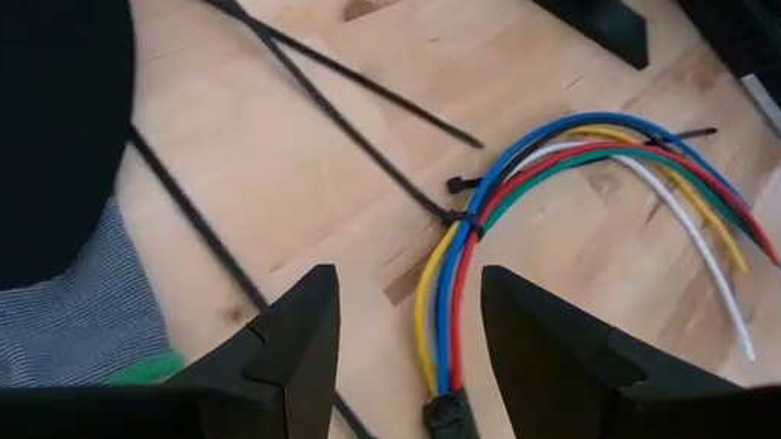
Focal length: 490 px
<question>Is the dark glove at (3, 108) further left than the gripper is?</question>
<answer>Yep</answer>
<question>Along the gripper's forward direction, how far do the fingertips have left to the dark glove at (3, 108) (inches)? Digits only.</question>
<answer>2.6</answer>
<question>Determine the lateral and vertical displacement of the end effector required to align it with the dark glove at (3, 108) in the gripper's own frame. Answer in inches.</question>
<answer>left: 5.2; up: 1.2</answer>
